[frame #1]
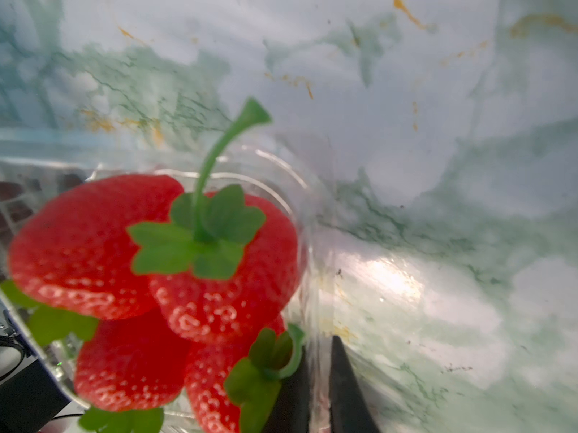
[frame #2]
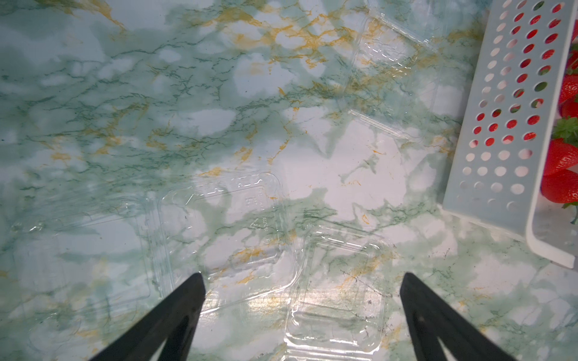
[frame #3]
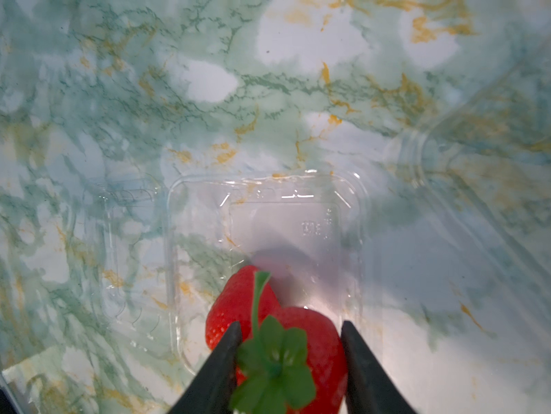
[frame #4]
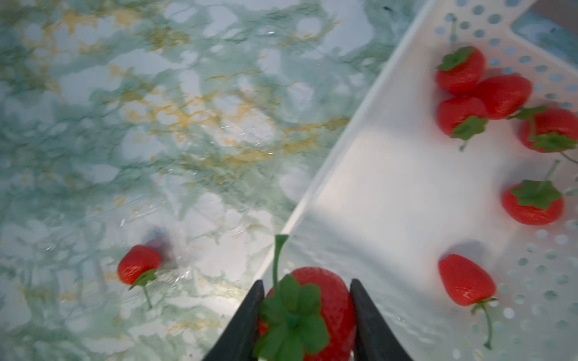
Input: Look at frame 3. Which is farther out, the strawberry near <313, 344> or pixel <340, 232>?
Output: pixel <340, 232>
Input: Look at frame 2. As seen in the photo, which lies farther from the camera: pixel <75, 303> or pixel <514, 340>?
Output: pixel <514, 340>
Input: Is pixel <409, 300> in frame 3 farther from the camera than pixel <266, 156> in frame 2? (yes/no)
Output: No.
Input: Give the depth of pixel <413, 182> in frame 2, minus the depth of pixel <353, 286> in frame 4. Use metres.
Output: 0.148
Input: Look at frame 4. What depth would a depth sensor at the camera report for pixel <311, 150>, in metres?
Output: 0.234
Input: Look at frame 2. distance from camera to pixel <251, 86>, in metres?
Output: 0.202
